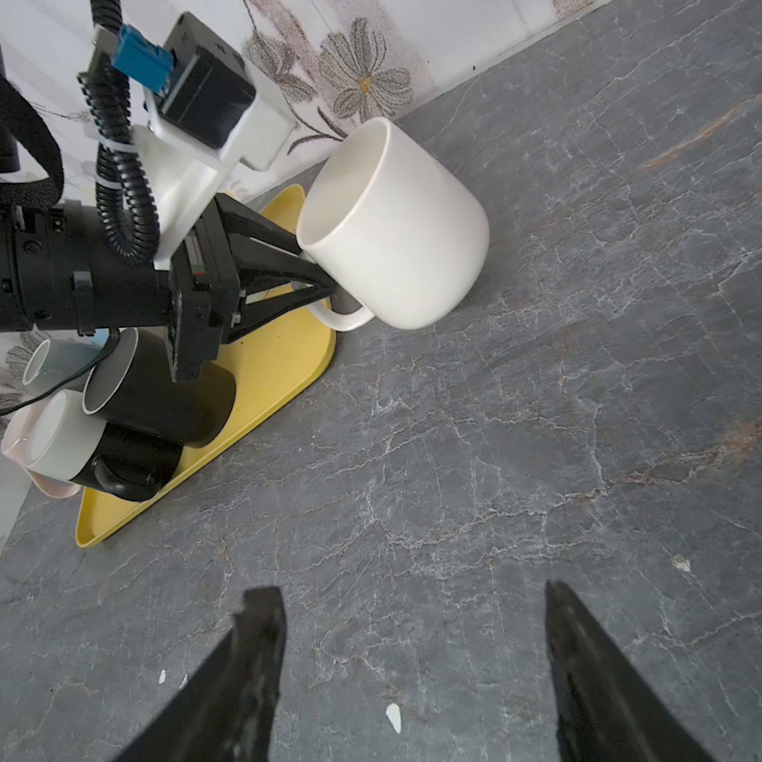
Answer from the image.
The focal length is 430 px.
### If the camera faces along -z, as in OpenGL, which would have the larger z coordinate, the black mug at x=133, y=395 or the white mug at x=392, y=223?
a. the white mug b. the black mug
a

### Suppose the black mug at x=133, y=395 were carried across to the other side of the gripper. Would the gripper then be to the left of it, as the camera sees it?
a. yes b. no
a

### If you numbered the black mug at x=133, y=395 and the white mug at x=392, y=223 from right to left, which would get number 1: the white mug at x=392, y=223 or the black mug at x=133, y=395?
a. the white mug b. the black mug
a

